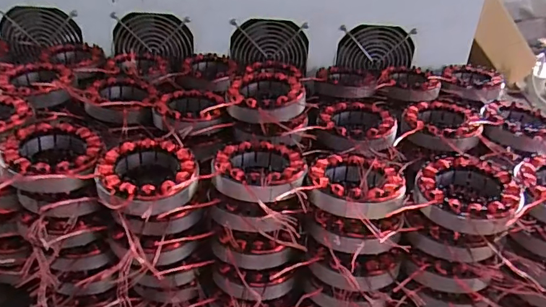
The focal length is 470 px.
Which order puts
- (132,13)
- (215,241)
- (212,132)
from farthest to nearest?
(132,13) → (212,132) → (215,241)

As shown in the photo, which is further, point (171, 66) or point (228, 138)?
point (171, 66)

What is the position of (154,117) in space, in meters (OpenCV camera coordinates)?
(-0.133, -0.041, 0.527)

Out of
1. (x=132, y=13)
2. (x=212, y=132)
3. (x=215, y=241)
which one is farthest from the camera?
(x=132, y=13)

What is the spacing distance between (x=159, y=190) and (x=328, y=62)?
0.40 metres

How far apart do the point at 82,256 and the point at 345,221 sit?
0.26 m

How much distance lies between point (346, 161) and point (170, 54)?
0.35 metres

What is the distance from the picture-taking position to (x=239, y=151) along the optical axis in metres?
0.45

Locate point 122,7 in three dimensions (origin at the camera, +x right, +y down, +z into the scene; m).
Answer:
(-0.214, -0.207, 0.667)

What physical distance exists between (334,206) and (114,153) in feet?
0.67

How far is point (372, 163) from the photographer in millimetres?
458

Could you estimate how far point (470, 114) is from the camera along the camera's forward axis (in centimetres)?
55.4

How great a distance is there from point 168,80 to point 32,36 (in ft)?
0.73

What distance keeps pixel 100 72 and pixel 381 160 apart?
382 mm

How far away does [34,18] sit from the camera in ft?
2.19

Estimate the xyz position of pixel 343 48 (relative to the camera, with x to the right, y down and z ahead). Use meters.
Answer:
(0.106, -0.158, 0.706)

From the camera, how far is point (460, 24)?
711 mm

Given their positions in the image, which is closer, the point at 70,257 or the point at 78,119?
the point at 70,257

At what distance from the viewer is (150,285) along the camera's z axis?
451mm

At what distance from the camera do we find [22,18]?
0.66m

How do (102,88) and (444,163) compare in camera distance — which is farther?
(102,88)

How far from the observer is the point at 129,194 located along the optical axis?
1.262ft

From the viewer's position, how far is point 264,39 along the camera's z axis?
2.273 ft
